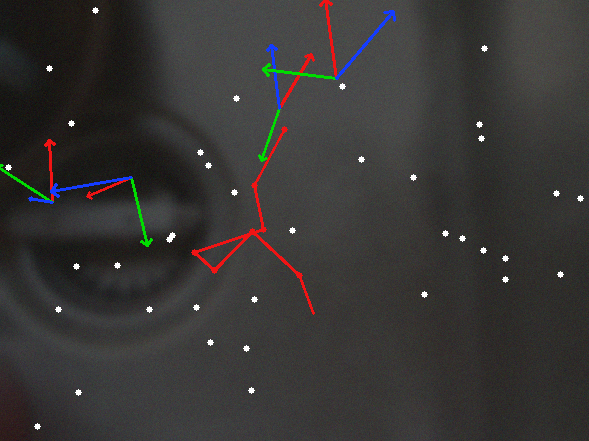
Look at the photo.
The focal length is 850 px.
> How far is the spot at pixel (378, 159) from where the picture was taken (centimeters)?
The range from the camera to the spot at pixel (378, 159) is 37.3 cm.
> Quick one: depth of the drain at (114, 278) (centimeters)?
Along the camera's viewing axis, the drain at (114, 278) is 38.0 cm out.
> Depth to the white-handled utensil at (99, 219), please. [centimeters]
From where the picture was taken, the white-handled utensil at (99, 219) is about 36.6 cm away.
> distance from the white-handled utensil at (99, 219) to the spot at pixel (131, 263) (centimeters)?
The distance separating the white-handled utensil at (99, 219) and the spot at pixel (131, 263) is roughly 2.6 cm.
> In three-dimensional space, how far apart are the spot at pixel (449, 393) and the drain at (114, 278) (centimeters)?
Between the spot at pixel (449, 393) and the drain at (114, 278), the distance is 15.4 cm.
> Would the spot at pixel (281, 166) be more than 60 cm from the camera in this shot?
no
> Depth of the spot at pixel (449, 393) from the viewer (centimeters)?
From where the picture was taken, the spot at pixel (449, 393) is about 36.6 cm away.
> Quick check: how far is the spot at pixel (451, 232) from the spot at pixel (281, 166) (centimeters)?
Going straight from the spot at pixel (451, 232) to the spot at pixel (281, 166) covers 8.0 cm.
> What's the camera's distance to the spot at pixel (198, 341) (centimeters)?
In camera coordinates, the spot at pixel (198, 341) has a depth of 37.2 cm.
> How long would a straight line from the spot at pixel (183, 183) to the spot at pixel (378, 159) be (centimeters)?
The straight-line distance between the spot at pixel (183, 183) and the spot at pixel (378, 159) is 8.7 cm.
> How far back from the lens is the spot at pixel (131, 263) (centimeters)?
The spot at pixel (131, 263) appears at a camera distance of 37.9 cm.
